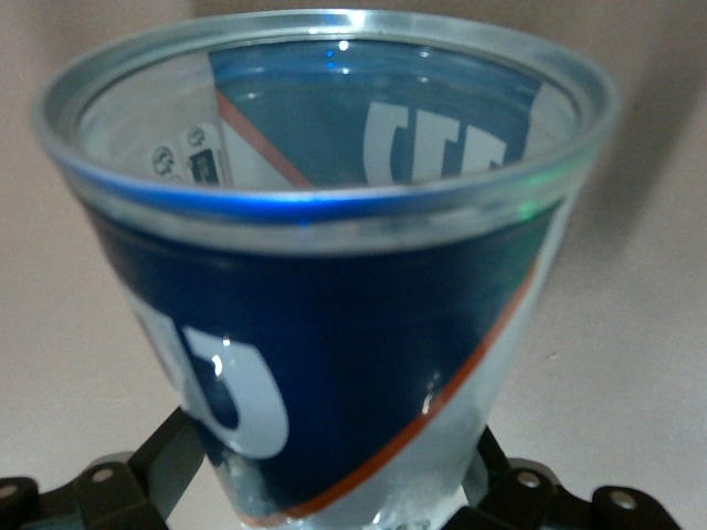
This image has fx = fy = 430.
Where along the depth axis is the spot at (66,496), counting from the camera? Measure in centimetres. 10.1 centimetres
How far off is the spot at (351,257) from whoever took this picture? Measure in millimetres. 91 millimetres
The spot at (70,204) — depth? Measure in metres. 0.128 metres
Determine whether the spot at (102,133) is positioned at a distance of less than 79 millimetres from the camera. no
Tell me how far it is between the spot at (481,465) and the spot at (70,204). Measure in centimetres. 14.1 centimetres
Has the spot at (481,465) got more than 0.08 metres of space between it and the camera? yes
